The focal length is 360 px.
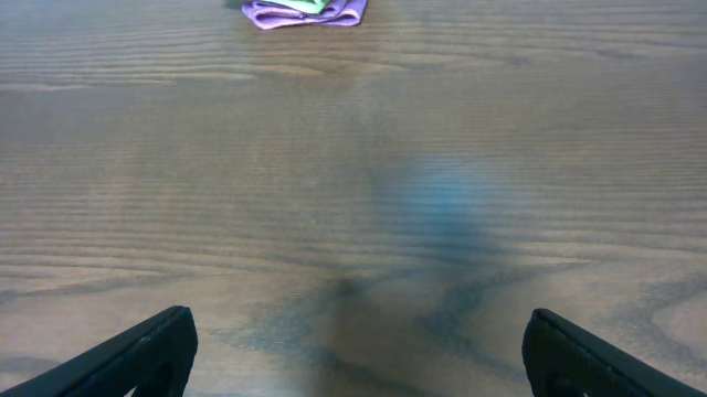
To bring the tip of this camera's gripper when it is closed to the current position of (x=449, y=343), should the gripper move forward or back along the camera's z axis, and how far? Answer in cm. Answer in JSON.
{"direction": "forward", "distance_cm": 10.3}

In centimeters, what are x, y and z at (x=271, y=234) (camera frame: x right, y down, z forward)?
(-5.7, 2.3, 23.9)

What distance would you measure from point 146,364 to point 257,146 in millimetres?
219

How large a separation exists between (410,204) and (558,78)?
0.571 feet

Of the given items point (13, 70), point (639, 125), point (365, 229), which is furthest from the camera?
point (13, 70)

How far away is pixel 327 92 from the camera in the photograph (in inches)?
11.92

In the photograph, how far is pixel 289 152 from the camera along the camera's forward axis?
272 millimetres

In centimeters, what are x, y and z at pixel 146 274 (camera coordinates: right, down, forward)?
(-13.6, 4.8, 23.0)

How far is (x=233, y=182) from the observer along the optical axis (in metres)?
0.262

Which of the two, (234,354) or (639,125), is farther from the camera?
(639,125)

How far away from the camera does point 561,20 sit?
331 mm

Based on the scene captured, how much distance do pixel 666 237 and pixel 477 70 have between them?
18.2 centimetres

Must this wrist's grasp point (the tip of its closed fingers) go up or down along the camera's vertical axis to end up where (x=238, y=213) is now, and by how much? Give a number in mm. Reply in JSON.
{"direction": "up", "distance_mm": 24}

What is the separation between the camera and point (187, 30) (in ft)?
1.178

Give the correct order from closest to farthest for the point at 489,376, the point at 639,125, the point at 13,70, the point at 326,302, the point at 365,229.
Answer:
the point at 489,376
the point at 326,302
the point at 365,229
the point at 639,125
the point at 13,70

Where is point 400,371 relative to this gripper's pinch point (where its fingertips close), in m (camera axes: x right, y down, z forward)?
(0.025, 0.059, 0.098)

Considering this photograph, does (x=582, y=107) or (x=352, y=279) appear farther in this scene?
(x=582, y=107)

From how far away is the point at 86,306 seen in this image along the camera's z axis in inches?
8.74

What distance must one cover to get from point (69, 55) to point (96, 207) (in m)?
0.198

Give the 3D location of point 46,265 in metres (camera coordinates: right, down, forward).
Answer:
(-0.207, 0.044, 0.237)

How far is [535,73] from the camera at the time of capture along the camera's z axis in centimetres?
29.9

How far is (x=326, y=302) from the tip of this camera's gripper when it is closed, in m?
0.124

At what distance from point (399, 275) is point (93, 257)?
8.03 inches

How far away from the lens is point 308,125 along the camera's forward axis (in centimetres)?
28.5

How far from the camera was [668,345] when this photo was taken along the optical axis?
19.1 cm

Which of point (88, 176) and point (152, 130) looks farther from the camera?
point (152, 130)

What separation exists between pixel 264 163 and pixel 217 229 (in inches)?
2.35
